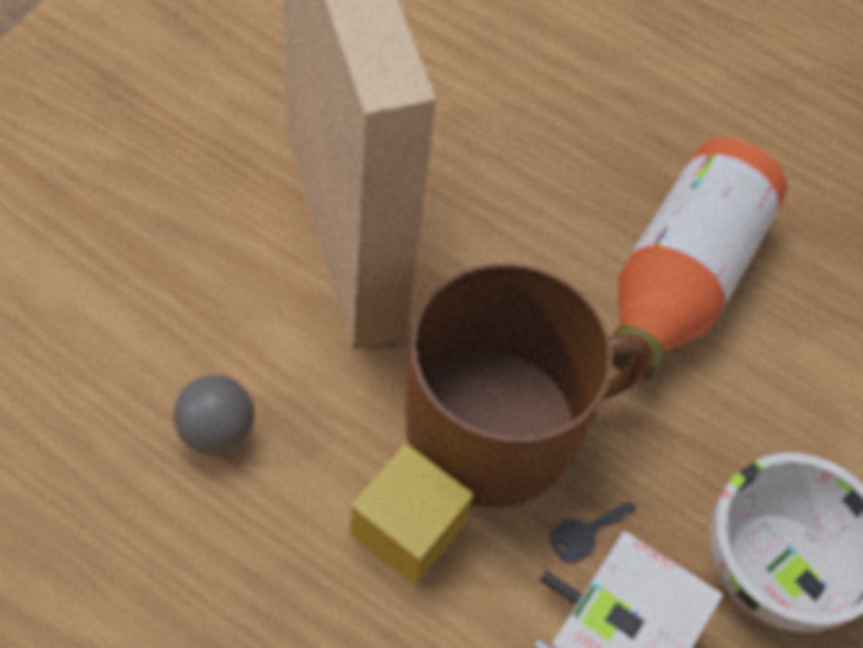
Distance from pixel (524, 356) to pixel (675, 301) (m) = 0.088
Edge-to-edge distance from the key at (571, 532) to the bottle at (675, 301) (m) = 0.067
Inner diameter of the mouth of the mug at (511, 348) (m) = 0.094
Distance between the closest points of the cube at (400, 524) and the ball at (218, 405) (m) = 0.071
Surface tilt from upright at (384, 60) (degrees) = 90
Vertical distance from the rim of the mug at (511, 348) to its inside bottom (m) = 0.089
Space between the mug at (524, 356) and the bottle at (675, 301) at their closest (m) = 0.005
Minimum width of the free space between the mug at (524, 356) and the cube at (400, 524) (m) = 0.005
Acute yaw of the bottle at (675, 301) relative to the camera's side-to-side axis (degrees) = 59
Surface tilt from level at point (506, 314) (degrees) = 89
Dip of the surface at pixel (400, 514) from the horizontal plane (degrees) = 0
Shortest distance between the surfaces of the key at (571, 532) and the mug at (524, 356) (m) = 0.018
